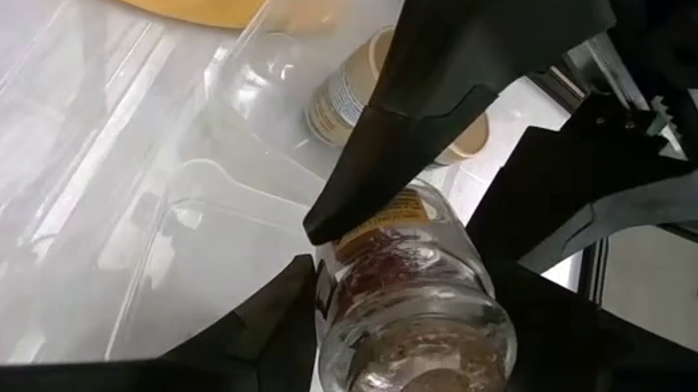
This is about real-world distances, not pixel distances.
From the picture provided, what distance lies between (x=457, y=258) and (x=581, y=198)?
5.2 centimetres

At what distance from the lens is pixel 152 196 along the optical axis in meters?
0.32

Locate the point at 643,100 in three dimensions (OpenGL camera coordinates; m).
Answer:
(0.085, 0.027, -0.121)

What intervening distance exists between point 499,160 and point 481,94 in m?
0.45

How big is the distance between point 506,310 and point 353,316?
0.03 meters

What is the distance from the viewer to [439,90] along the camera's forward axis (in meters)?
0.09

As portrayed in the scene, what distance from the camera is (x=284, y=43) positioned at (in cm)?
39.6

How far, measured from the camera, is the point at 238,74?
0.37 metres

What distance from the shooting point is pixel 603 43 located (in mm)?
108

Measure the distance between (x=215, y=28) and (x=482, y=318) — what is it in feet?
1.18

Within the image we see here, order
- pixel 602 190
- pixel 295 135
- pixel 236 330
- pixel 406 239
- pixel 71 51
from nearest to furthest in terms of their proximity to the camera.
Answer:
pixel 236 330
pixel 406 239
pixel 602 190
pixel 71 51
pixel 295 135

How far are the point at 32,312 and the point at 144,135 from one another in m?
0.14

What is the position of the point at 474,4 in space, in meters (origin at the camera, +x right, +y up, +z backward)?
(0.024, 0.037, -0.083)

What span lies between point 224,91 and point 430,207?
299 millimetres

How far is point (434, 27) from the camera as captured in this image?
0.305 ft

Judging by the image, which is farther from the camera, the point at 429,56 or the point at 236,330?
the point at 429,56

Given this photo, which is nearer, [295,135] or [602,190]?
[602,190]

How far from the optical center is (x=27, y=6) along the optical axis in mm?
306

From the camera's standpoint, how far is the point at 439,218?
10.1 centimetres

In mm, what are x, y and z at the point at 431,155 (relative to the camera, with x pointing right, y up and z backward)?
(18, 9, -95)

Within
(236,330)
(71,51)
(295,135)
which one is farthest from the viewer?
(295,135)

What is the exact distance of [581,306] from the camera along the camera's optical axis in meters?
0.07

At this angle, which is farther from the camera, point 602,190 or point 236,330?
point 602,190
